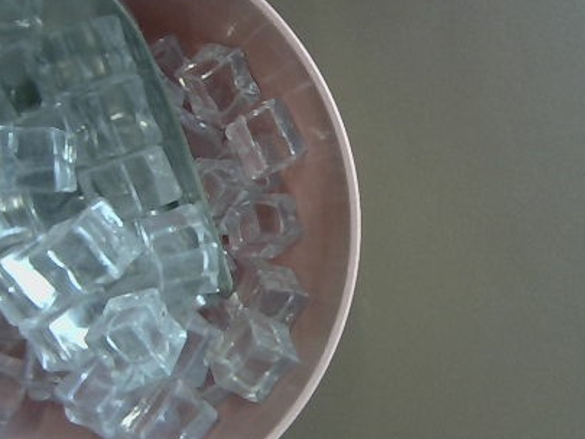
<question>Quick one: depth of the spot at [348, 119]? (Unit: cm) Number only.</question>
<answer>30.8</answer>
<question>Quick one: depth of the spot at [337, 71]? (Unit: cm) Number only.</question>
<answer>30.5</answer>
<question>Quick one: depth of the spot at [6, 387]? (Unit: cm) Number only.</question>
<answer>25.7</answer>
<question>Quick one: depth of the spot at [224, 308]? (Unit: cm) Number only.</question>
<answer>25.0</answer>
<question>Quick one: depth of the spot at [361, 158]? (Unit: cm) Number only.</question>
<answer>30.9</answer>
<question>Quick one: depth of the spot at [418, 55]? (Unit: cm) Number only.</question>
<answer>30.6</answer>
